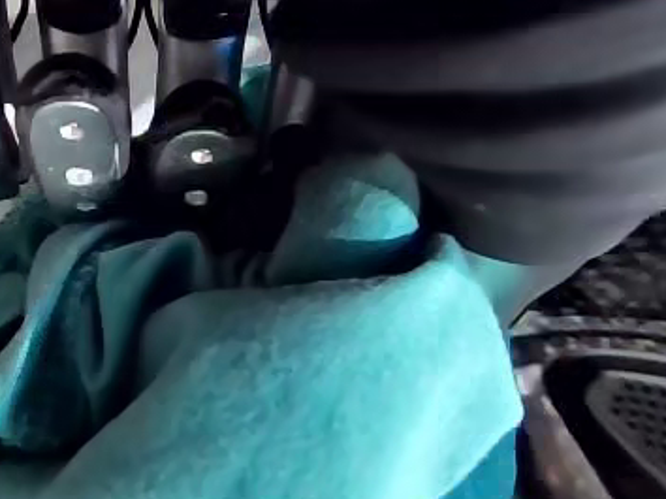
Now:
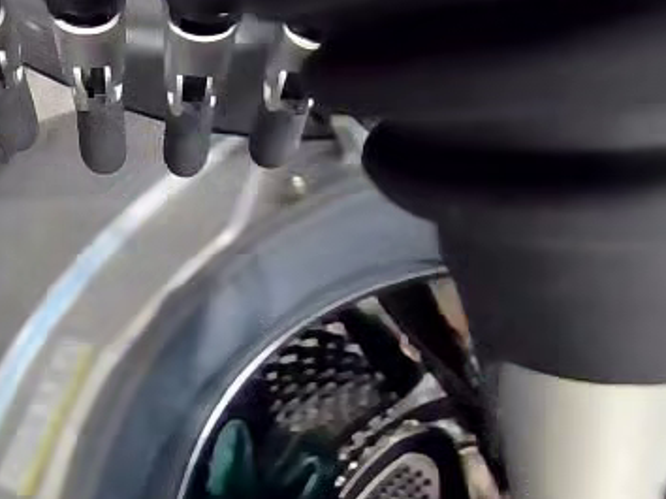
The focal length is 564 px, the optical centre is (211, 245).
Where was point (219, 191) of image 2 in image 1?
hidden
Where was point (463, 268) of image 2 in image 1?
on the gripper
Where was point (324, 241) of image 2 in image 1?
hidden
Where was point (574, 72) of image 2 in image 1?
on the gripper
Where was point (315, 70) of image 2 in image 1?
on the gripper
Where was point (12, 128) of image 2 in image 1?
moved
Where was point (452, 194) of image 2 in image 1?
on the gripper
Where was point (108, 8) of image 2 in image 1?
on the gripper
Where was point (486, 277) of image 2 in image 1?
on the gripper
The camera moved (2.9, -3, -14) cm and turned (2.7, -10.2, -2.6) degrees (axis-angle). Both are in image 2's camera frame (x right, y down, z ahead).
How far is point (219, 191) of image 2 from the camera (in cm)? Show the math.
Match in image 1: hidden, so can't triangulate
Depth by eye ≈ 29.3 cm
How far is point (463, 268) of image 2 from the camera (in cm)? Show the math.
Match in image 1: it moves with the camera, so can't triangulate
Depth by eye ≈ 8.7 cm
